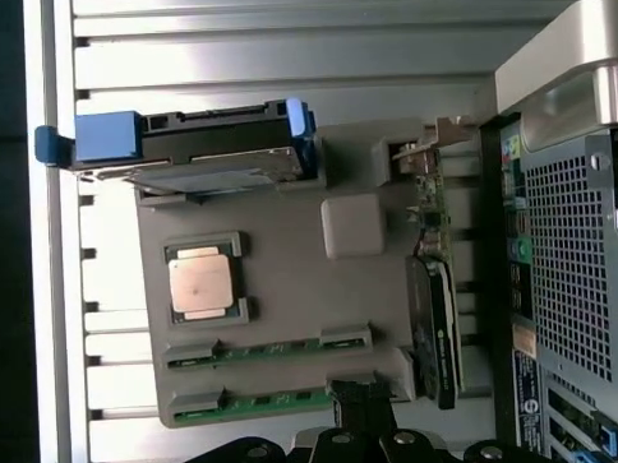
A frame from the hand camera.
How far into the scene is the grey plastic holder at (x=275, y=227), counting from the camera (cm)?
From the viewpoint of this photo, the grey plastic holder at (x=275, y=227) is 37.0 centimetres away.
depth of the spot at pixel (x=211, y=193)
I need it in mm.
The camera is separated from the spot at pixel (x=211, y=193) by 352 millimetres.
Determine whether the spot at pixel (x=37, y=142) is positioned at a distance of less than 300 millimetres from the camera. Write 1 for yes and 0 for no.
1
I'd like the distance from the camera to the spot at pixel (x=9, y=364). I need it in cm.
In this image, the depth of the spot at pixel (x=9, y=364) is roughly 123.2 centimetres.
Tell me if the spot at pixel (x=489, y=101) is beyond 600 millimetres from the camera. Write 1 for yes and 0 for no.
0
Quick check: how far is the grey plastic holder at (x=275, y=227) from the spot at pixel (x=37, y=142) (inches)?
The distance separating the grey plastic holder at (x=275, y=227) and the spot at pixel (x=37, y=142) is roughly 7.2 inches.
